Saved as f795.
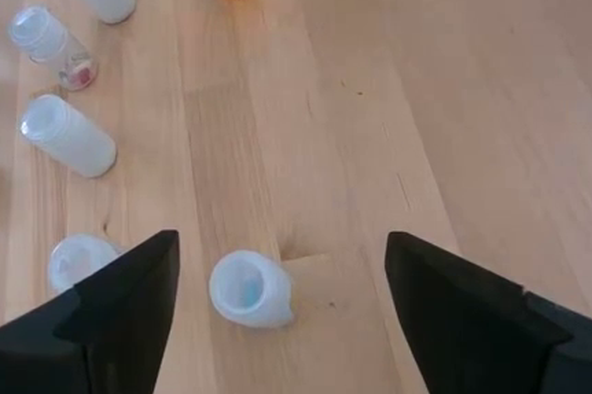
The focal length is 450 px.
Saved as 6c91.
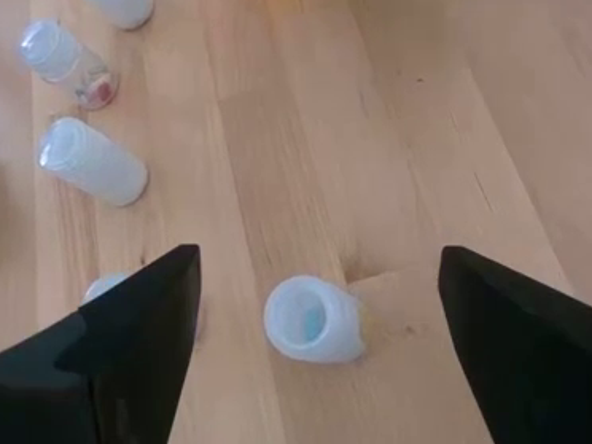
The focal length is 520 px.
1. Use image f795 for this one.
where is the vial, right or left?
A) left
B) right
A)
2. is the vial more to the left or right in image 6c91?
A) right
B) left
B)
